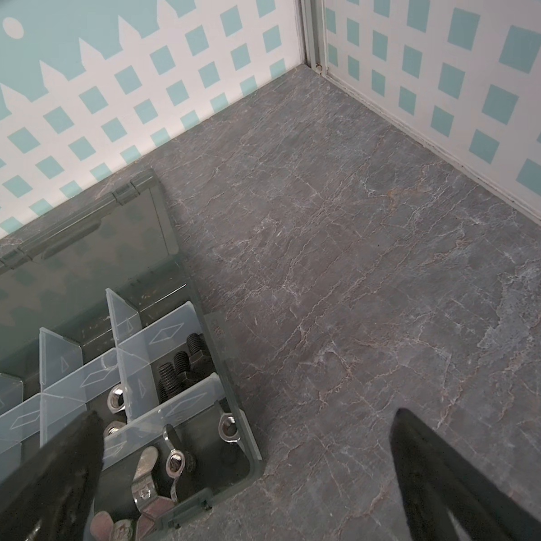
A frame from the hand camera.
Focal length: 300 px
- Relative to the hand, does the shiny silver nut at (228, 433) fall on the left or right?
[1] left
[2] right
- 1
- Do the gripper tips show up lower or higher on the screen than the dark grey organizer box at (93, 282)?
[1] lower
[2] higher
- 1
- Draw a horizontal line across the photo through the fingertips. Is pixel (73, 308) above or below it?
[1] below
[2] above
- 2
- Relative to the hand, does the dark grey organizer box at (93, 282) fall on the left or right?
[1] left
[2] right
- 1
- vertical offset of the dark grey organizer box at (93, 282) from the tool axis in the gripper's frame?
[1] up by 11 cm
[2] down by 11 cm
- 2
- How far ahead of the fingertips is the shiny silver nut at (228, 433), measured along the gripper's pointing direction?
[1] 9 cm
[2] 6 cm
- 1
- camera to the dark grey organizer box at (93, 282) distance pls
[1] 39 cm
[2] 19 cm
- 1
